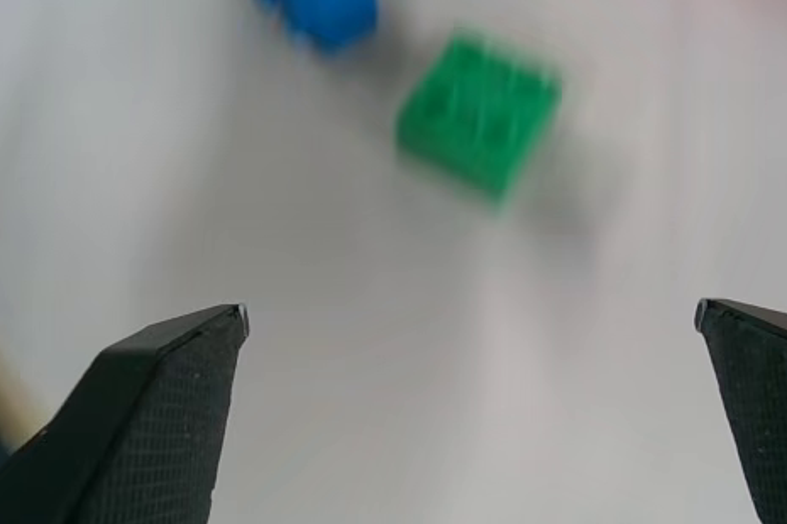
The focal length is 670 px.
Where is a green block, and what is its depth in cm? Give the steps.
Pixel: (478, 114)
Edges: (448, 170), (508, 53)
Size in pixels = sqrt((508 - 448)**2 + (170 - 53)**2) = 131 px
Real size ~ 3.5 cm
Depth = focal length * real size / size in pixels = 670 * 3.5 / 131 = 17.9 cm
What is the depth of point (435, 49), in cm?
19.6
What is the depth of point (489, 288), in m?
0.172
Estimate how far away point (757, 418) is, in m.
0.087
